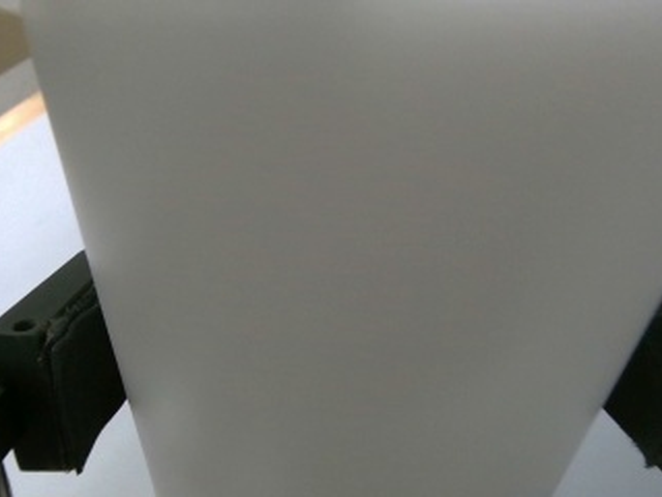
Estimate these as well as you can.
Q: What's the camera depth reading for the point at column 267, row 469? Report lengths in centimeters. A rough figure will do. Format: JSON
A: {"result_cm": 7}
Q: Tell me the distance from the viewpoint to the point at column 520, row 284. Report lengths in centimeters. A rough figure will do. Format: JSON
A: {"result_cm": 6}
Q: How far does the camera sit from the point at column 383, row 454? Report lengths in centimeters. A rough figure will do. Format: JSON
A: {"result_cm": 7}
